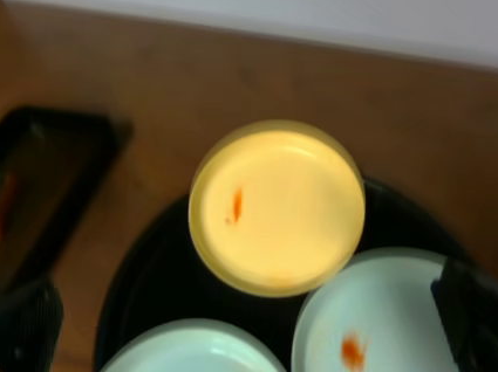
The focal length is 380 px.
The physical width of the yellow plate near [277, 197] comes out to 18.3 cm.
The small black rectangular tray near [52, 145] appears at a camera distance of 55.8 cm.
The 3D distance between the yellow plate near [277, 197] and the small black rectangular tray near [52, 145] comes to 35.1 cm.
